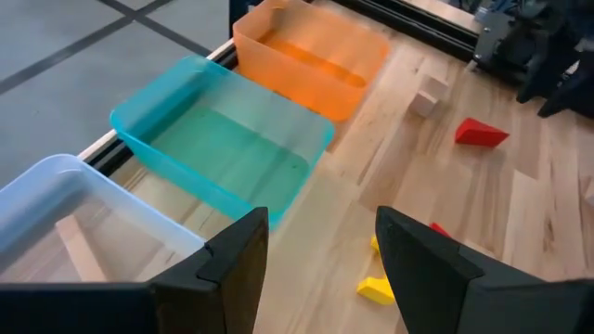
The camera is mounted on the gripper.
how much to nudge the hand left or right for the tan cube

165mm to the right

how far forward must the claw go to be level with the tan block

112mm

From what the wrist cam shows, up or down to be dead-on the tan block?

Down

